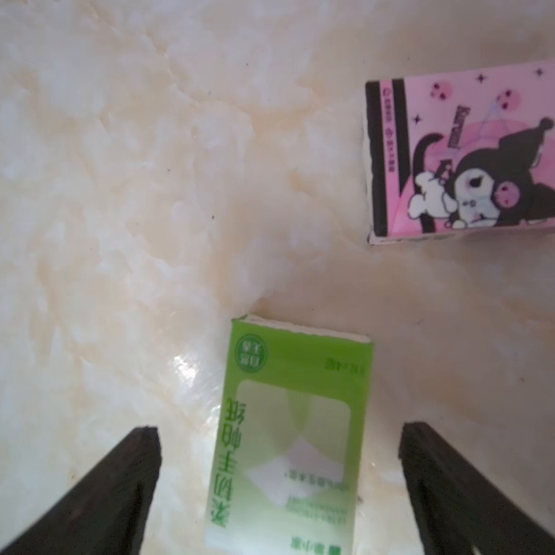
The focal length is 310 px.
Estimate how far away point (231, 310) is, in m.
0.141
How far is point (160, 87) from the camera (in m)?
0.156
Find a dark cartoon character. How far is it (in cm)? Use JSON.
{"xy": [487, 153], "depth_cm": 10.2}
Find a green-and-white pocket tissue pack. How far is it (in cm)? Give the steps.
Position in the image: (290, 433)
Edges: (217, 432), (360, 447)
Size in pixels = sqrt((360 - 217)^2 + (447 - 432)^2) = 144 px
Physical size ≈ 4.9 cm
Depth = focal length * physical size / size in pixels = 310 * 4.9 / 144 = 10.5 cm
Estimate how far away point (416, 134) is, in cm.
10.7
